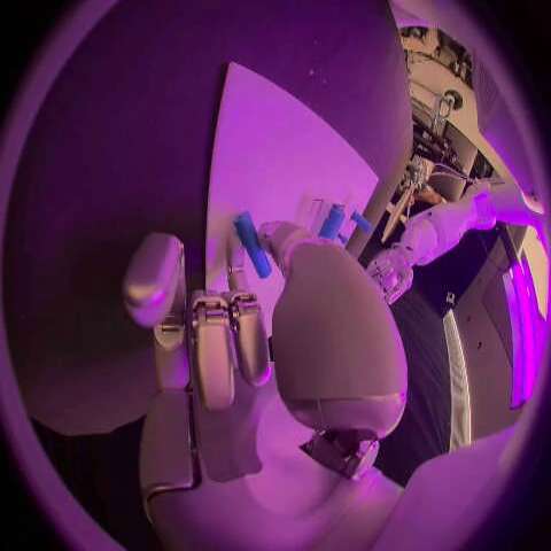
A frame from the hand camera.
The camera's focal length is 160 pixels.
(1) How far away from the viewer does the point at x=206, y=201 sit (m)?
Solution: Around 0.100 m
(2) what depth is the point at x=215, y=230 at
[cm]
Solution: Around 11.6 cm
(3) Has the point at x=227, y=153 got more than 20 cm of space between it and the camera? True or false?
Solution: False
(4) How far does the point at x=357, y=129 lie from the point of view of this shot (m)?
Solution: Around 0.155 m
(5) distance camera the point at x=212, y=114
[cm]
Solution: Around 6.8 cm
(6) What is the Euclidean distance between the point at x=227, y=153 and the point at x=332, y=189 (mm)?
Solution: Around 159 mm
